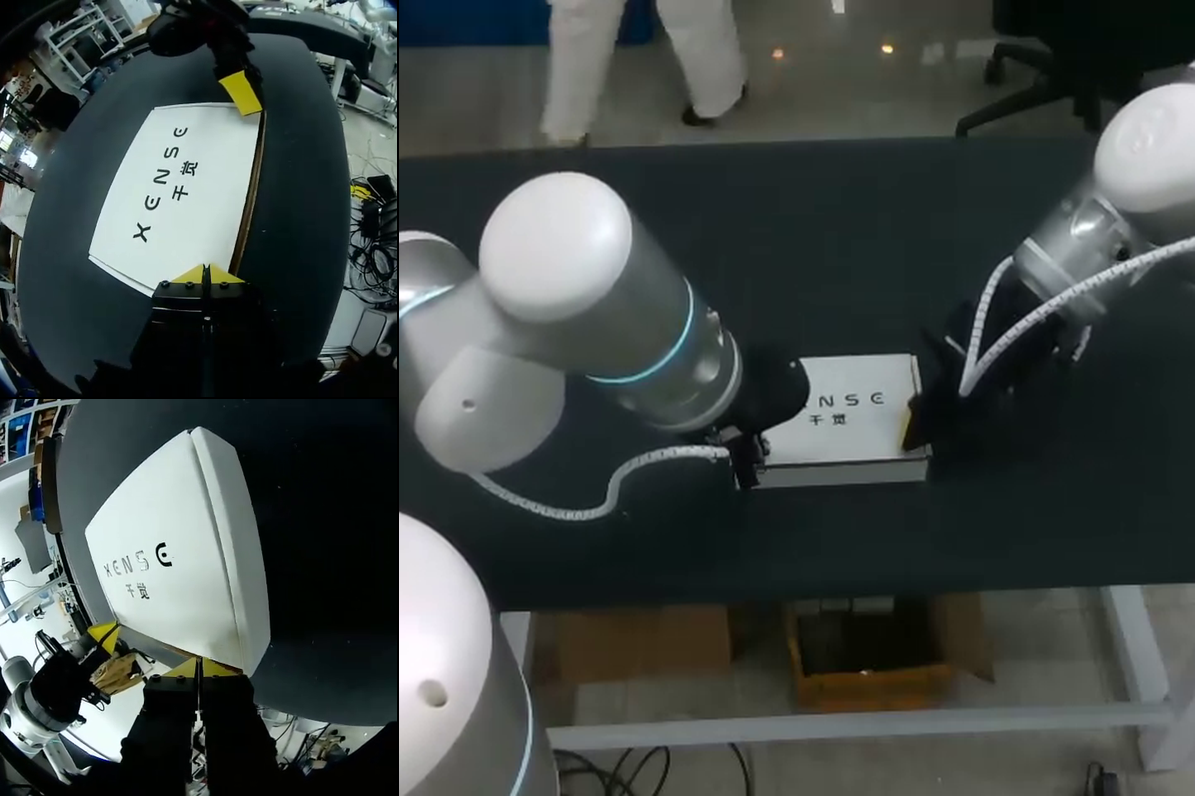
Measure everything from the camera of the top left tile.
Q: Is it the case that the spot at pixel 193,97 lies farther from the camera than the spot at pixel 285,181? True or false?
A: True
Q: Of the spot at pixel 94,254 and the spot at pixel 335,151, which has the smaller depth?
A: Between the spot at pixel 94,254 and the spot at pixel 335,151, the one closer to the camera is the spot at pixel 335,151.
Q: Which is at a greater distance from the camera, the spot at pixel 72,258 or the spot at pixel 272,184?
A: Comparing the spot at pixel 72,258 with the spot at pixel 272,184, the object at greater depth is the spot at pixel 72,258.
Q: Please report the distance between the lens and the spot at pixel 122,322. A rough figure will do.
A: The distance from the camera to the spot at pixel 122,322 comes out to 16 cm.
